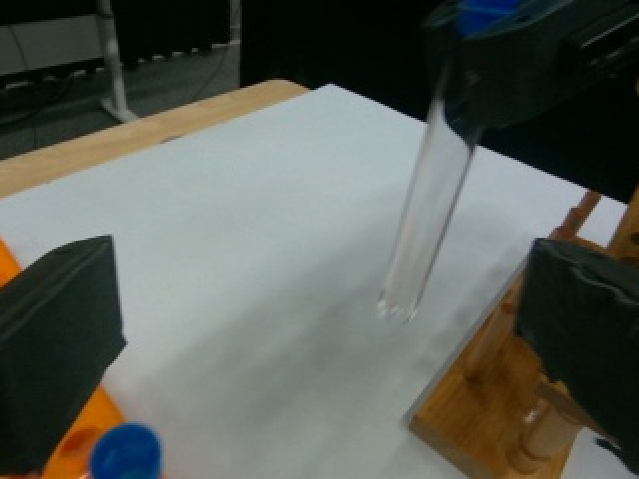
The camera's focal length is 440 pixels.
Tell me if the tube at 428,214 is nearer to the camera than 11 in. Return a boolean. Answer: True
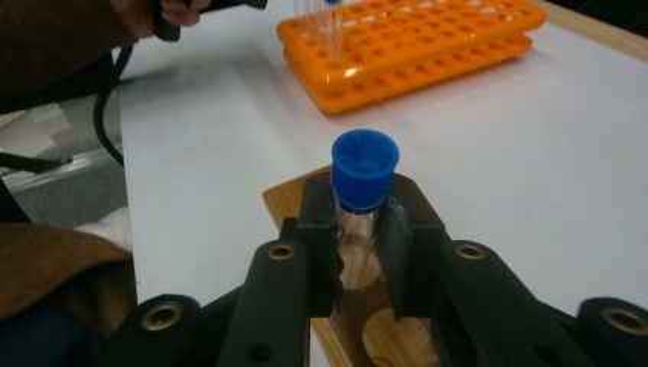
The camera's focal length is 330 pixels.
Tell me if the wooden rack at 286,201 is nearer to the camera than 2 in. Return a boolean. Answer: False
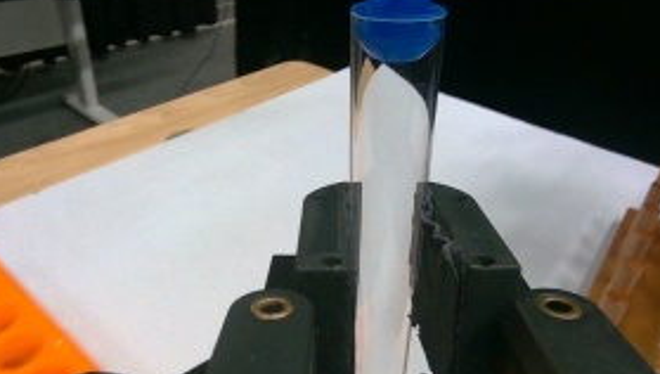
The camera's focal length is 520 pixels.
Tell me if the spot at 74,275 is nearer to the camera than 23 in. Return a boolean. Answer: True
